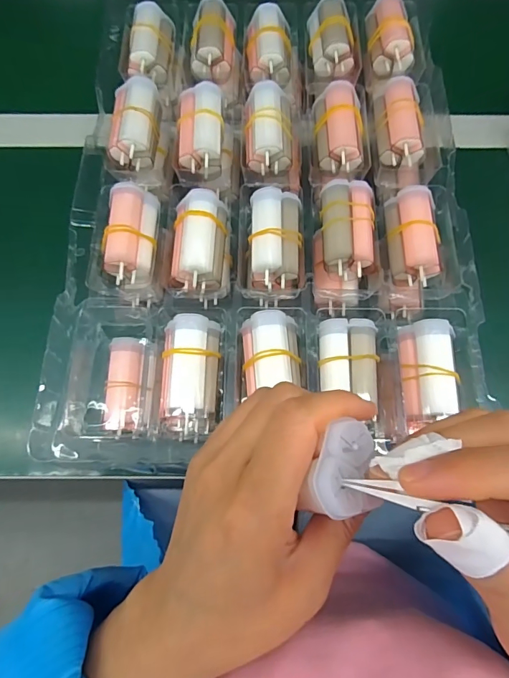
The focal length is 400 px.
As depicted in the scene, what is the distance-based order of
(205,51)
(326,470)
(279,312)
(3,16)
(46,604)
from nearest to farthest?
(326,470) → (46,604) → (279,312) → (205,51) → (3,16)

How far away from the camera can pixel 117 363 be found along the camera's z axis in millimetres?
285

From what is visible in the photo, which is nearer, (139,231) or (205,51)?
(139,231)

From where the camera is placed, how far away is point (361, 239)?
10.81 inches

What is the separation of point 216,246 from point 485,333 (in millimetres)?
282

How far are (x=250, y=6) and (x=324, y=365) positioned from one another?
32.2 centimetres

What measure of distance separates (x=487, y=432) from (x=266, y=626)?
0.362ft

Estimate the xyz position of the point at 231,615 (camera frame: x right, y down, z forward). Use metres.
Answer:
(-0.008, 0.103, 0.150)

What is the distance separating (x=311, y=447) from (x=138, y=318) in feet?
0.596

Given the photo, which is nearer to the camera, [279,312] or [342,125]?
[279,312]

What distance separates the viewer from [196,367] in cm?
25.1

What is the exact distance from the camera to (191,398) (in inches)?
9.82

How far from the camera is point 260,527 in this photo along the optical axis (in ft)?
0.461

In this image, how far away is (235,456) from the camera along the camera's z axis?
0.160 meters

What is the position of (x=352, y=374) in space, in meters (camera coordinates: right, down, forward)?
(0.060, 0.022, 0.247)

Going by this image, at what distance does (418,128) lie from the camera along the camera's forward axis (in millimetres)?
300

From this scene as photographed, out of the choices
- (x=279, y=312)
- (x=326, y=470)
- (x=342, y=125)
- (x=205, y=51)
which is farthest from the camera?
(x=205, y=51)

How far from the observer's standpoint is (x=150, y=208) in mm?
296

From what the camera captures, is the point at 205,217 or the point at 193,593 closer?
the point at 193,593

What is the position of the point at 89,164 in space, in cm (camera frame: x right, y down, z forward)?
(-12.4, -13.1, 30.3)

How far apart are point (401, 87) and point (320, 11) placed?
0.114m

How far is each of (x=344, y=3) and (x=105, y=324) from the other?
0.341m

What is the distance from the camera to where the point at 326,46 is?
0.331m
